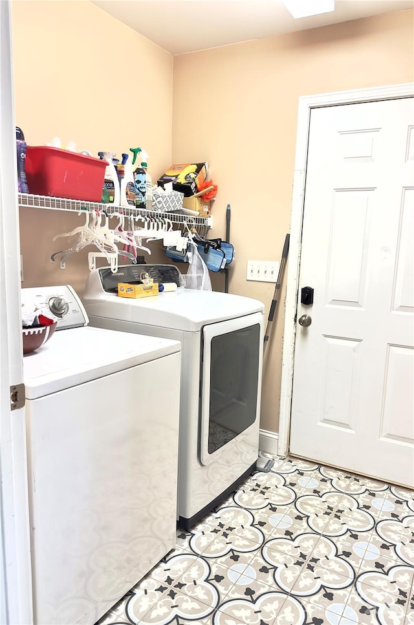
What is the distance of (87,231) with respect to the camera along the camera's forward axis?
6.55 feet

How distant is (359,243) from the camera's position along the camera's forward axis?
2.41 metres

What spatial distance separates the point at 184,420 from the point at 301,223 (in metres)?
1.33

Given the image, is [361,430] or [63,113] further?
[361,430]

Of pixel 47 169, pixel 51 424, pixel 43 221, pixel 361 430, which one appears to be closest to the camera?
pixel 51 424

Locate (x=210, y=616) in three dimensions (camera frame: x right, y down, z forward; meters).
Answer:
(0.01, 1.08, 1.58)

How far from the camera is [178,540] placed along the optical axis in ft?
6.48

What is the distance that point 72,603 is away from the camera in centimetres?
140

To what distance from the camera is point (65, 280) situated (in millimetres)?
2264

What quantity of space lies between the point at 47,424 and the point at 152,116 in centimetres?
212

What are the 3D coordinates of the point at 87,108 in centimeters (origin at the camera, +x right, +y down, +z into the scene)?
(-61, -104, 228)

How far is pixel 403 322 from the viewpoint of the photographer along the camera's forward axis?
7.71 feet

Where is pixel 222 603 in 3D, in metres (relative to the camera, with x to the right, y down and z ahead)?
(0.06, 1.07, 1.64)

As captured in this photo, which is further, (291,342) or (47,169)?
(291,342)

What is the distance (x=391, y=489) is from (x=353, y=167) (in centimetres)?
176

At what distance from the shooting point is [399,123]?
2246 millimetres

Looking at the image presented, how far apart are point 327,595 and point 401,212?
1.78 meters

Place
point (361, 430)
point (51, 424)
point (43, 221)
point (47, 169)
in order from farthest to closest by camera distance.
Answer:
1. point (361, 430)
2. point (43, 221)
3. point (47, 169)
4. point (51, 424)

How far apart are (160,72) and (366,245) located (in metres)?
1.64

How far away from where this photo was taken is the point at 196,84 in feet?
9.17

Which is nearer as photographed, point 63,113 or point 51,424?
point 51,424

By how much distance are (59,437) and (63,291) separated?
84 centimetres

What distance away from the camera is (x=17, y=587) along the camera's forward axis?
114 cm
